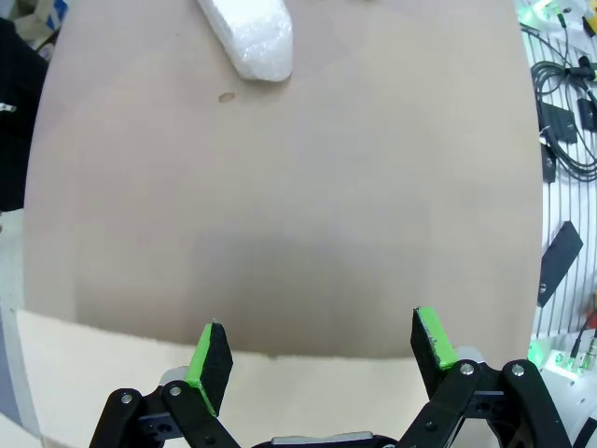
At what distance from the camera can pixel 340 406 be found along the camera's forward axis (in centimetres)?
19.6

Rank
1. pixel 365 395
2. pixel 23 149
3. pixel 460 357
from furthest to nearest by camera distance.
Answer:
pixel 23 149, pixel 365 395, pixel 460 357

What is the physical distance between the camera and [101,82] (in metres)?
0.304

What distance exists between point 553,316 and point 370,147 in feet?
1.544

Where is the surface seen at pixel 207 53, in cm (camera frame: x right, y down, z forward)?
(-9.3, -17.9, 30.7)

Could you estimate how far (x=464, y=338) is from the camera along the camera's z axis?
31.5cm

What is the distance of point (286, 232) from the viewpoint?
308 mm

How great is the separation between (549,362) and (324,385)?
19.94 inches

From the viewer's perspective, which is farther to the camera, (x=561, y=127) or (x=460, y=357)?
(x=561, y=127)

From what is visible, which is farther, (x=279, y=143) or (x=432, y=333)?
(x=279, y=143)

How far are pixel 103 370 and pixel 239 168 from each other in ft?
0.682

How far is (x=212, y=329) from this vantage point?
13.1 centimetres

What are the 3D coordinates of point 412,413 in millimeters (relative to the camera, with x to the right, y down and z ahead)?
(79, 127, 198)

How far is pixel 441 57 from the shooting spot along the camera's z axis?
315 mm

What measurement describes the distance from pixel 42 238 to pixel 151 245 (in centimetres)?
14.4

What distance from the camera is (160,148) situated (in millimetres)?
305

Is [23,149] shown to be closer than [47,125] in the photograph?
No

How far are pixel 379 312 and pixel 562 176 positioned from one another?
0.456 m

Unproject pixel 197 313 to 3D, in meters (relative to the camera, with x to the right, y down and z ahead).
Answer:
(-0.095, 0.081, 0.304)

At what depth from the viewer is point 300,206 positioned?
30.9 cm

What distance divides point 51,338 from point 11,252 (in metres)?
1.497

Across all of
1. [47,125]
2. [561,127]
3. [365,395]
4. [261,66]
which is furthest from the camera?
[561,127]

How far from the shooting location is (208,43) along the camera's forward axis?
307 millimetres
